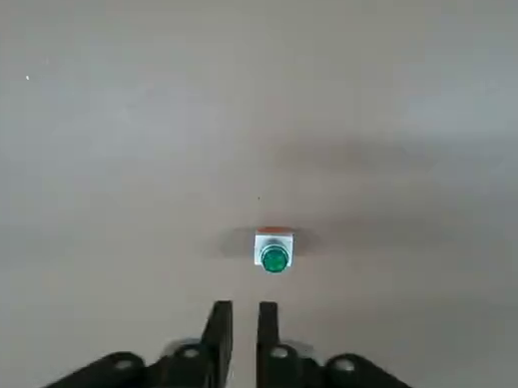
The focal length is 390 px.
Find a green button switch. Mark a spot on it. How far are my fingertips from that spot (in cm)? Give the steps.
Where the fingertips would meet: pixel (246, 322), depth ≈ 15.6 cm
Green button switch: pixel (275, 258), depth ≈ 34.9 cm
Ahead = object depth − fingertip depth = 34.9 − 15.6 = 19.3 cm
Right of the fingertips ≈ 1.6 cm
Down from the fingertips ≈ 0.5 cm
Distance = √(ahead² + right² + down²) = √(19.3² + 1.6² + 0.5²) = 19.4 cm
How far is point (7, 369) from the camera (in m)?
0.432
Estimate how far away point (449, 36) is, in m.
0.393
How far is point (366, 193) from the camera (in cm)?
41.5
